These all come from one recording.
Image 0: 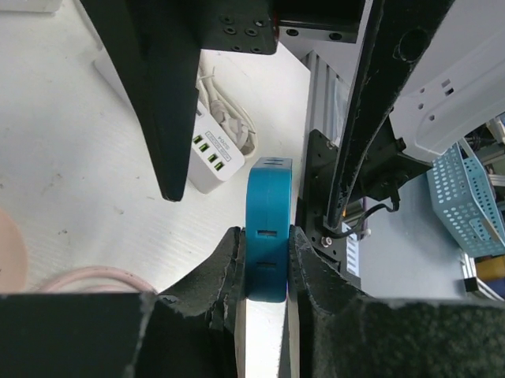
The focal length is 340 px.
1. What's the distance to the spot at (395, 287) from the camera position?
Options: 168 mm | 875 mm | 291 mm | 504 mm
504 mm
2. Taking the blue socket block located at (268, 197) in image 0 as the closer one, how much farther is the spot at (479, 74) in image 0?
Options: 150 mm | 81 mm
150 mm
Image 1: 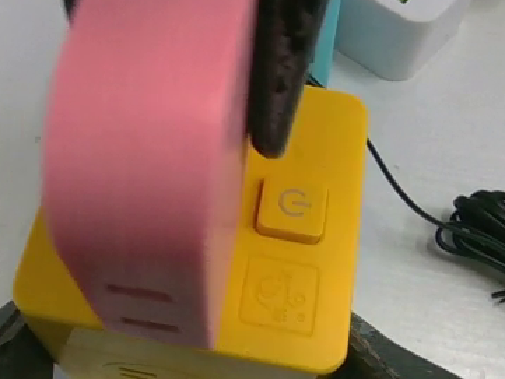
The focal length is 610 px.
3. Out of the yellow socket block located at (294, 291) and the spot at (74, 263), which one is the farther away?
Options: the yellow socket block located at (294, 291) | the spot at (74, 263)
the yellow socket block located at (294, 291)
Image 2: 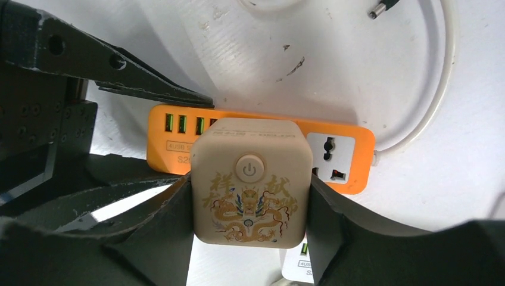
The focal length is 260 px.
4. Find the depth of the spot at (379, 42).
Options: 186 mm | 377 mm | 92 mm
186 mm
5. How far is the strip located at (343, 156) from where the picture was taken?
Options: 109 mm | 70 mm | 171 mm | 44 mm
171 mm
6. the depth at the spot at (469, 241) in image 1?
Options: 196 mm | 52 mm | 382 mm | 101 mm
196 mm
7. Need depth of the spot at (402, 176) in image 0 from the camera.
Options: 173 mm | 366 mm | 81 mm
366 mm
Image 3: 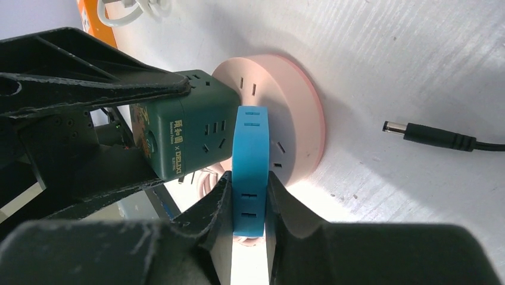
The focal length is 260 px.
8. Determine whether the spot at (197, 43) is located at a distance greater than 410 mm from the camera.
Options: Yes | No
No
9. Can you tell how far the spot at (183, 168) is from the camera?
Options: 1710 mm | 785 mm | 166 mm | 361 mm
166 mm
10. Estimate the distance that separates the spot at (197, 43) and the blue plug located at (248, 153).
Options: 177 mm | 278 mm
177 mm
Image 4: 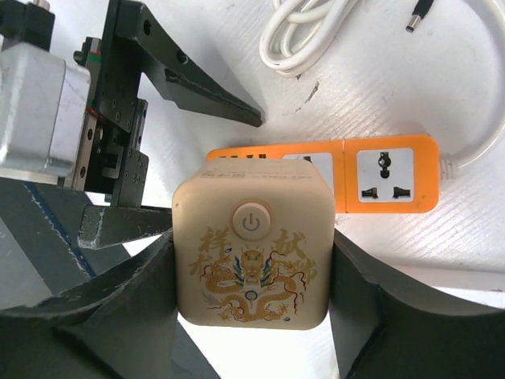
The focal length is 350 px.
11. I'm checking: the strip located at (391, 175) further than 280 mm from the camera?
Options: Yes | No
No
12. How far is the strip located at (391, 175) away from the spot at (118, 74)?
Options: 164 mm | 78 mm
164 mm
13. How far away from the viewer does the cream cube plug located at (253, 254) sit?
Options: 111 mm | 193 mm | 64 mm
111 mm
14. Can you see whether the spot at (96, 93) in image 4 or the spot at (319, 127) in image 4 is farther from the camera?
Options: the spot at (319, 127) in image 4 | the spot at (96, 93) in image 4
the spot at (319, 127) in image 4
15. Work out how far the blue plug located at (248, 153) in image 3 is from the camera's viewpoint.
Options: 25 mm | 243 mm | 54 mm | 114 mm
114 mm
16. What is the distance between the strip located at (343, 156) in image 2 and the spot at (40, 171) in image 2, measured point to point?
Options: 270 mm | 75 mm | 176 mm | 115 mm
176 mm
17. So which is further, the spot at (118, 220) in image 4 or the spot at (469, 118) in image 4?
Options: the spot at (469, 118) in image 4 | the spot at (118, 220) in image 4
the spot at (469, 118) in image 4
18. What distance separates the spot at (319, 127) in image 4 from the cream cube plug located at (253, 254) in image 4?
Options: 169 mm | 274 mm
169 mm
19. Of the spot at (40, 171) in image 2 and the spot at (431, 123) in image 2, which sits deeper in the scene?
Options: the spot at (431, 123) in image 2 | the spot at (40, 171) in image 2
the spot at (431, 123) in image 2
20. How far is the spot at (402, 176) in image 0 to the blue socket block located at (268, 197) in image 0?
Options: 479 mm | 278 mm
278 mm
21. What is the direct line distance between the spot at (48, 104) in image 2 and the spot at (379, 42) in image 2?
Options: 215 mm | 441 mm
215 mm
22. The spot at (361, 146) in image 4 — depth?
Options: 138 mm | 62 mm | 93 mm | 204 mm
204 mm
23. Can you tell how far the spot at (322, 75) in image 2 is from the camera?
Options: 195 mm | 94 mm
195 mm
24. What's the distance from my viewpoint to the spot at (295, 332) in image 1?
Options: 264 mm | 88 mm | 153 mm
88 mm
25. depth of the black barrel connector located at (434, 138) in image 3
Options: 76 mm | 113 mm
113 mm
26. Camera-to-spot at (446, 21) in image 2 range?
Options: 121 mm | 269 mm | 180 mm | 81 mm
180 mm
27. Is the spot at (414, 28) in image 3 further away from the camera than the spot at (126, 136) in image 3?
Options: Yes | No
No
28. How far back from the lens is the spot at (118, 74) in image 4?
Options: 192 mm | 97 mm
192 mm
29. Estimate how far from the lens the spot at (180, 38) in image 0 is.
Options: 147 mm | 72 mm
147 mm
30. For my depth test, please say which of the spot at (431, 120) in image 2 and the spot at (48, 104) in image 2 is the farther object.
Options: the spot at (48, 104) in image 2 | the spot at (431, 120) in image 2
the spot at (431, 120) in image 2
